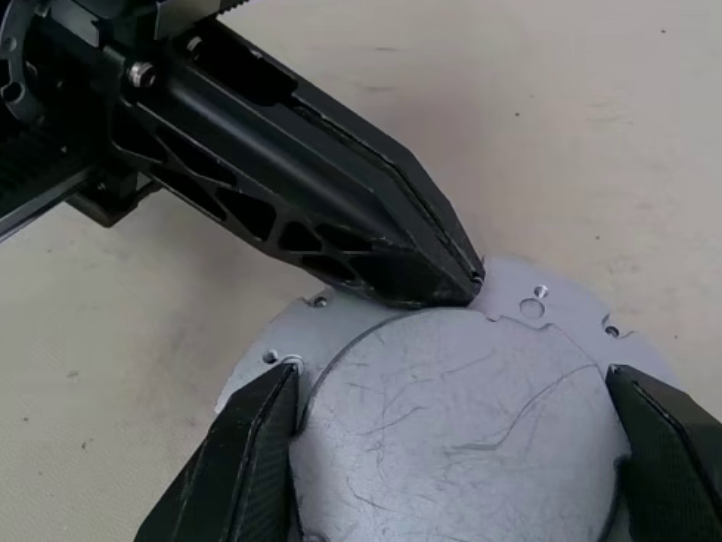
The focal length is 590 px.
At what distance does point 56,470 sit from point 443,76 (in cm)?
15.8

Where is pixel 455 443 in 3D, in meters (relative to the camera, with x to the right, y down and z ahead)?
(0.015, 0.028, 0.093)

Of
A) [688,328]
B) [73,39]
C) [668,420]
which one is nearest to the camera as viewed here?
[668,420]

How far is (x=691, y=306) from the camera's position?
0.140m

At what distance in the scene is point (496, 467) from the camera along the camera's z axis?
0.090 meters

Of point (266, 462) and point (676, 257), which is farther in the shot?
point (676, 257)

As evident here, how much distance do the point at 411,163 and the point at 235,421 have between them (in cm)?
5.8

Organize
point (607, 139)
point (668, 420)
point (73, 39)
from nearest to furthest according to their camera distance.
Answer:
point (668, 420) → point (73, 39) → point (607, 139)

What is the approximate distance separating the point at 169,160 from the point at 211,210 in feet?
0.038

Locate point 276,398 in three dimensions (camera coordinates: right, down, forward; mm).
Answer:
(-13, 20, 90)

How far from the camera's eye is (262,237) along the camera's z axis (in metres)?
0.110

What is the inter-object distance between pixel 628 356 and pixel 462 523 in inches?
1.73

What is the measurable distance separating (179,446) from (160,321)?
0.034 metres

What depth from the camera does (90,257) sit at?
163mm

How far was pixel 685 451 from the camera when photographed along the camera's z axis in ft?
0.240

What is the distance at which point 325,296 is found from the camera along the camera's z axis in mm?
115

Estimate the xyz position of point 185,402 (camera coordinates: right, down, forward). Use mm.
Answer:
(-41, 31, 138)

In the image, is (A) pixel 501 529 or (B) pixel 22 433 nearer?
(A) pixel 501 529

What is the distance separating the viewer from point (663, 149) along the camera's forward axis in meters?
0.171

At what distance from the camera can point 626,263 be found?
0.149 m

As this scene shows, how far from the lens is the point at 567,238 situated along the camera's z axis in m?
0.155

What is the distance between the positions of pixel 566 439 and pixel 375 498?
0.032 metres

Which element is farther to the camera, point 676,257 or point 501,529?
point 676,257
